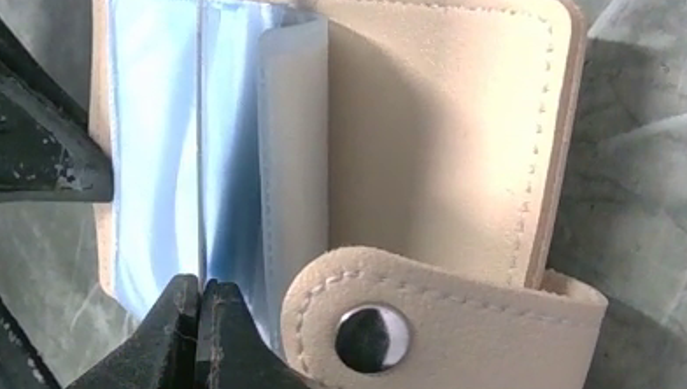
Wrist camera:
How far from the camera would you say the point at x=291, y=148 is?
150 millimetres.
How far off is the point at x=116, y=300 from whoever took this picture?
251 millimetres.
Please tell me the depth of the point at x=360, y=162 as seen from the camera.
151 millimetres.
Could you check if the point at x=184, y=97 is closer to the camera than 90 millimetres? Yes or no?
No.
